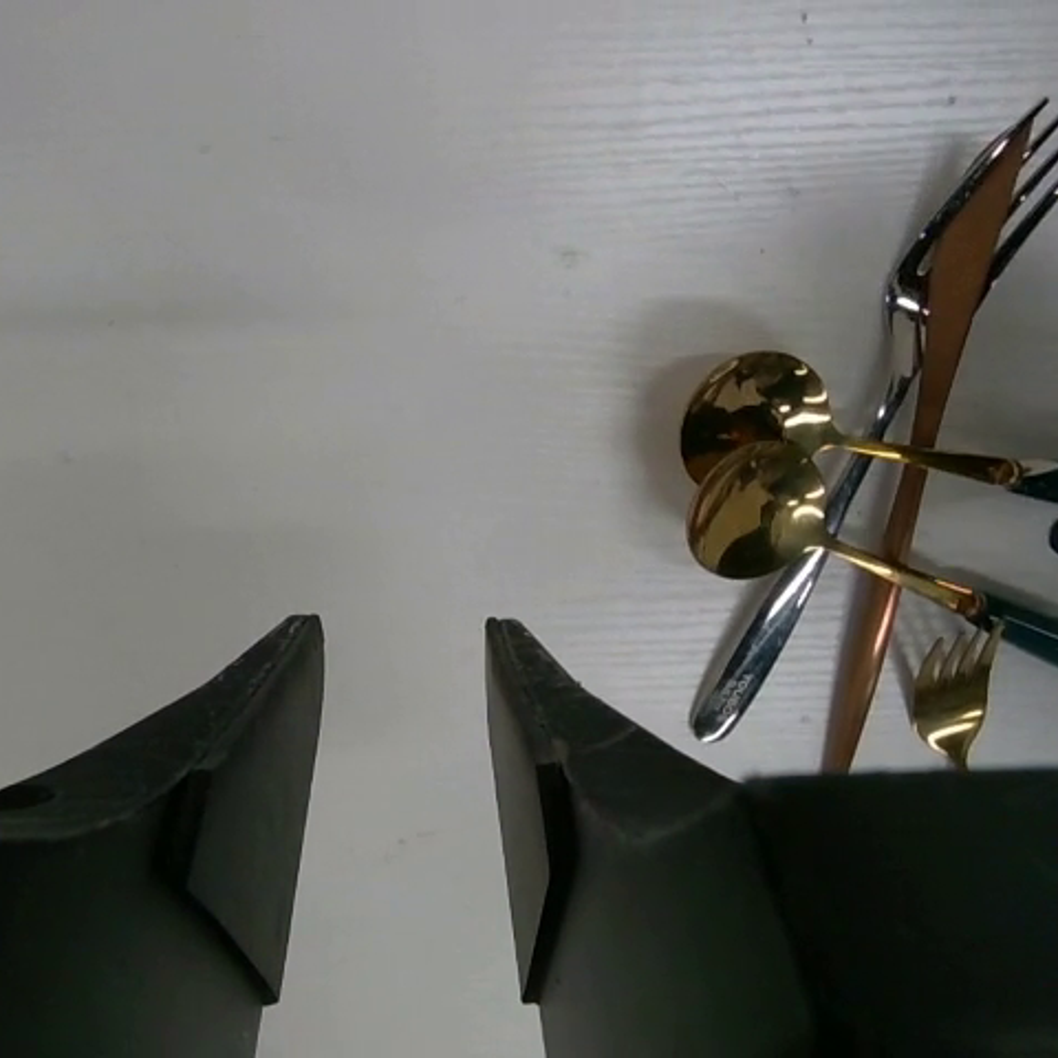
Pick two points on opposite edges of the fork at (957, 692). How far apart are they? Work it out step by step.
Physical size ≈ 2.2 cm
Edges: (914, 685), (986, 698)
Size in the image = √((986 − 914)² + (698 − 685)²) = 73 px
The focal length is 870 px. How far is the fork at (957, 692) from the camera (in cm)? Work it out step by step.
Depth = focal length × physical size ÷ size in the image = 870 × 2.2 ÷ 73 = 26.2 cm
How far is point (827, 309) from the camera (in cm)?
23.5
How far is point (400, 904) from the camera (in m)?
0.300
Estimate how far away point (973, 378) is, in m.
0.240
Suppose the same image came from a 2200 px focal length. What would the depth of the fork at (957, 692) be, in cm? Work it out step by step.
Depth = focal length × physical size ÷ size in the image = 2200 × 2.2 ÷ 73 = 66.3 cm
